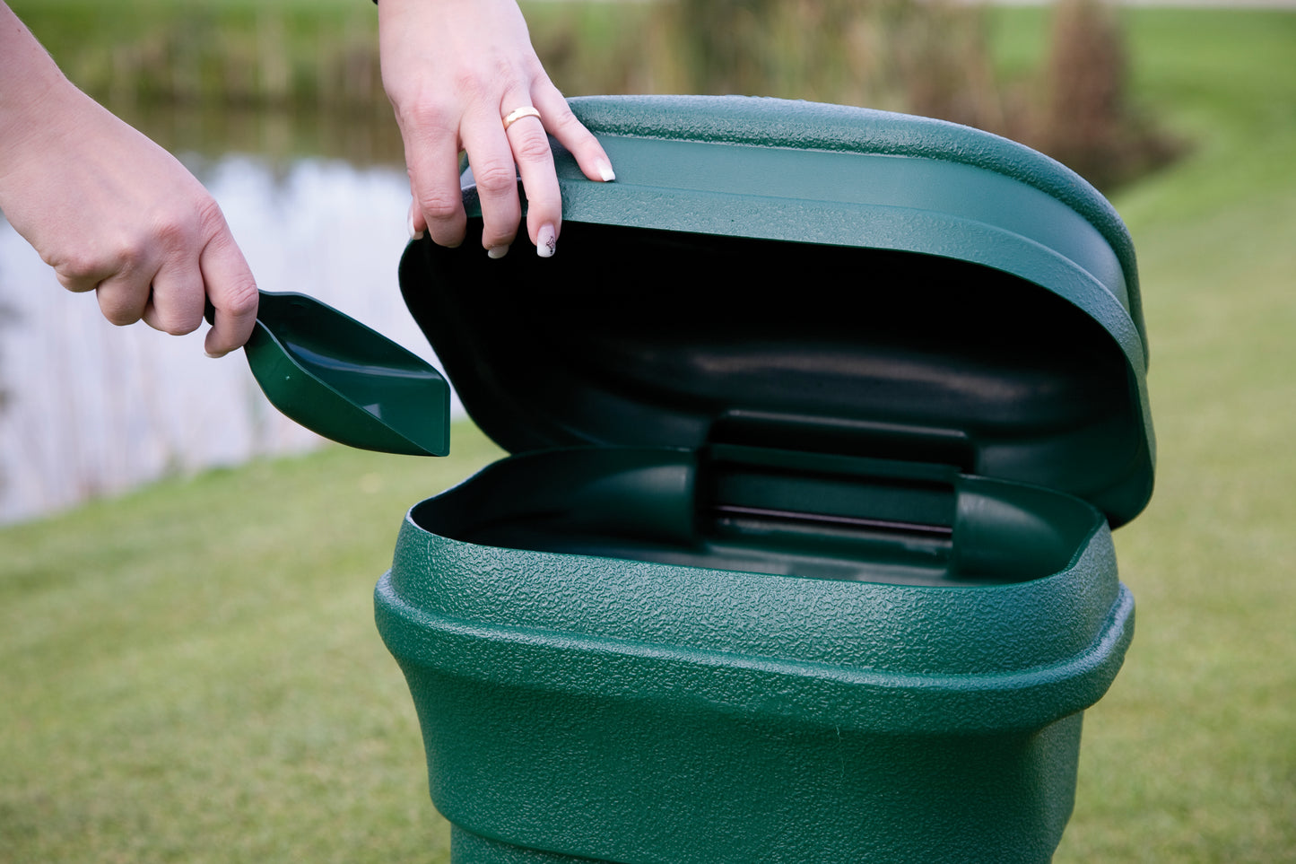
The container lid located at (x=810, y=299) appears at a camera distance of ninety-one centimetres.
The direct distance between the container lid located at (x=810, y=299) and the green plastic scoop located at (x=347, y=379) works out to twenty-five centimetres.
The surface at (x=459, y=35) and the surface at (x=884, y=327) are twenty-seven centimetres apart.
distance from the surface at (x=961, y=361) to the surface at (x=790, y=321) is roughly nine centimetres
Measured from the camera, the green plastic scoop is seventy-nine centimetres away.
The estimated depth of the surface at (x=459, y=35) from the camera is seventy-nine centimetres.
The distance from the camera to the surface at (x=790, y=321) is ninety-two centimetres.
